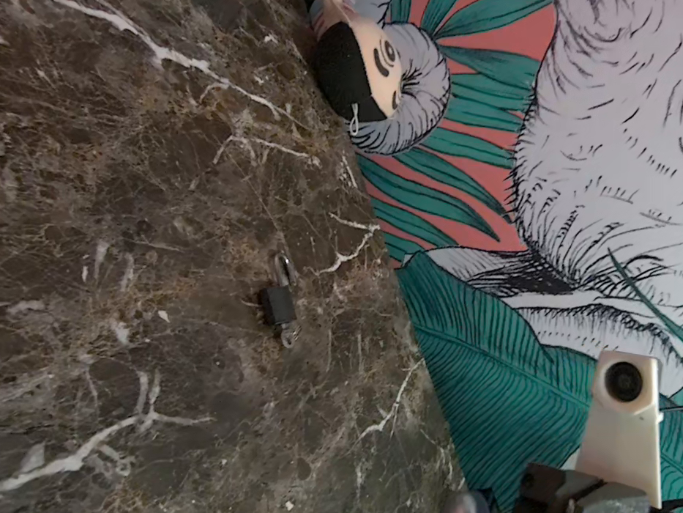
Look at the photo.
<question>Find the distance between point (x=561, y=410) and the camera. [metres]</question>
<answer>I'd say 0.644m.</answer>
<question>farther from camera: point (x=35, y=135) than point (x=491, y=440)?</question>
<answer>No.</answer>
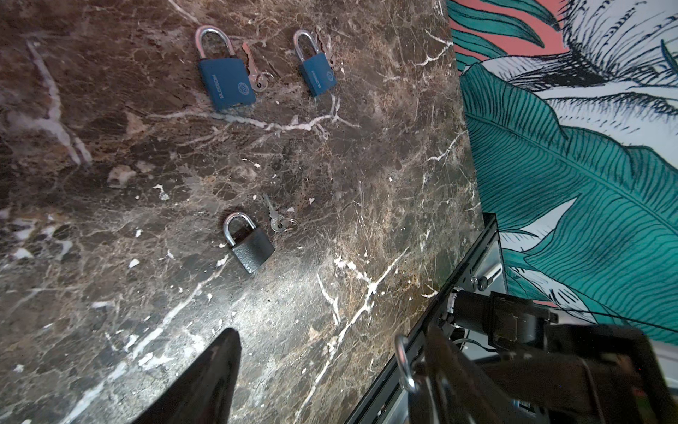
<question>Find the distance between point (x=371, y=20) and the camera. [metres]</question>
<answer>I'd say 0.342m.</answer>
